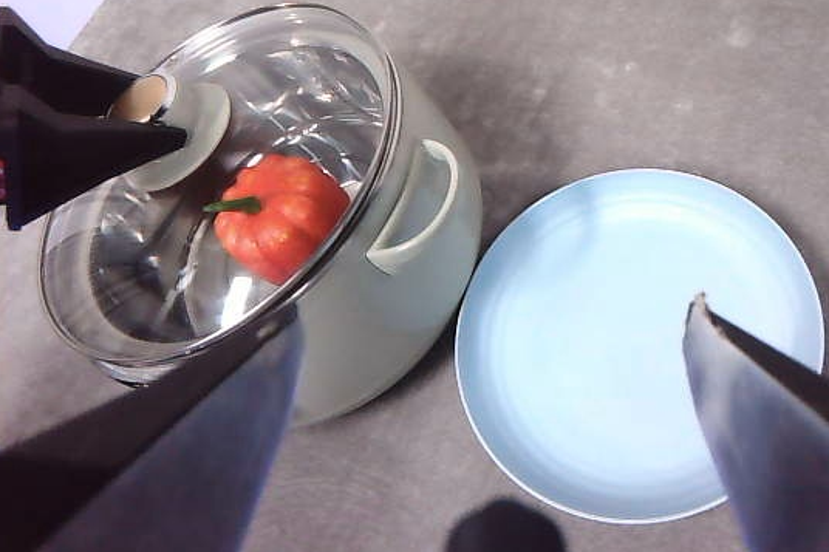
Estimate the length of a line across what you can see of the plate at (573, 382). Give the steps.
Real span ≈ 19.8 cm
Opposite edges: (523, 486), (740, 194)
Span in the image = √((740 - 523)² + (486 - 194)²) = 364 px
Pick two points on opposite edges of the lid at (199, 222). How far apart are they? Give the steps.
Real span ≈ 23.2 cm
Opposite edges: (100, 361), (347, 19)
Span in the image = √((347 - 100)² + (361 - 19)²) = 422 px
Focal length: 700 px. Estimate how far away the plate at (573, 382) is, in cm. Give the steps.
Depth = focal length × real span / span in the image = 700 × 19.8 / 364 = 38.1 cm
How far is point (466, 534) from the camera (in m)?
0.382
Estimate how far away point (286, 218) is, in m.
0.405
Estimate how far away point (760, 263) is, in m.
0.386
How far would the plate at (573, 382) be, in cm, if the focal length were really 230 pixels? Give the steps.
Depth = focal length × real span / span in the image = 230 × 19.8 / 364 = 12.5 cm
